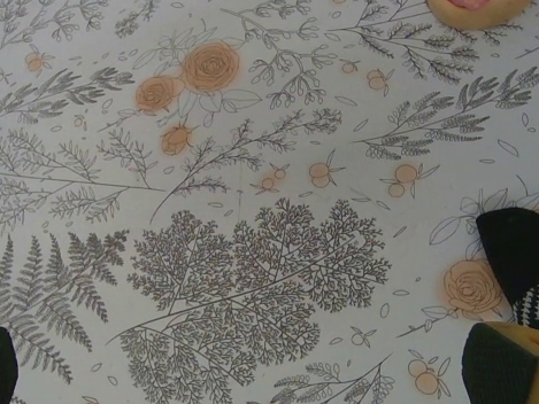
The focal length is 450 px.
Question: Determine whether the gripper is lined up with the floral cloth at <231, 153> to a tolerance of 2 centimetres. Return a boolean.
Answer: false

